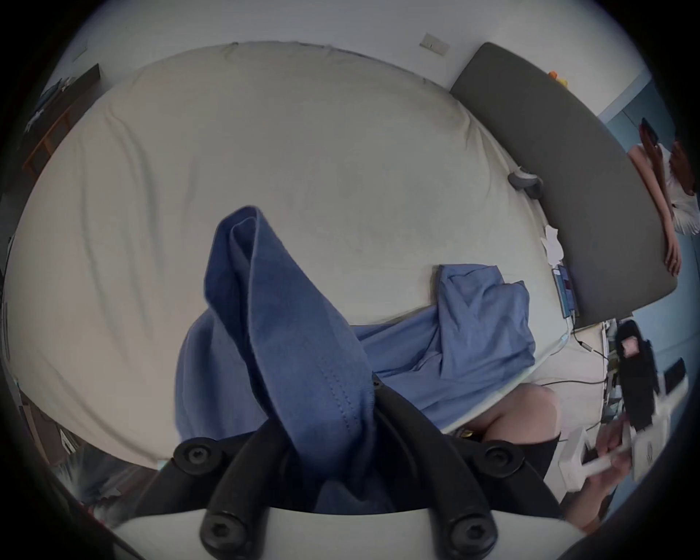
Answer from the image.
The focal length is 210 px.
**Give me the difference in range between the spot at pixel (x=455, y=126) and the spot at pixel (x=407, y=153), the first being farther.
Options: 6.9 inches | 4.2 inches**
6.9 inches

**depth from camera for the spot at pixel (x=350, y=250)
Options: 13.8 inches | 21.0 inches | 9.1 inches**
9.1 inches

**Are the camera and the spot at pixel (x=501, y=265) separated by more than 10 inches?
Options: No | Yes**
Yes

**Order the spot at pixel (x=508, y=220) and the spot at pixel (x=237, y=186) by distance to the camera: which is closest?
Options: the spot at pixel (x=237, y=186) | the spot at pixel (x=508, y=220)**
the spot at pixel (x=237, y=186)

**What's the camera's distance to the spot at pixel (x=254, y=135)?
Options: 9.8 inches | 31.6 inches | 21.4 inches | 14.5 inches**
9.8 inches

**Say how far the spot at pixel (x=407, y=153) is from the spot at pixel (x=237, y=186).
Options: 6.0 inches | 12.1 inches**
12.1 inches

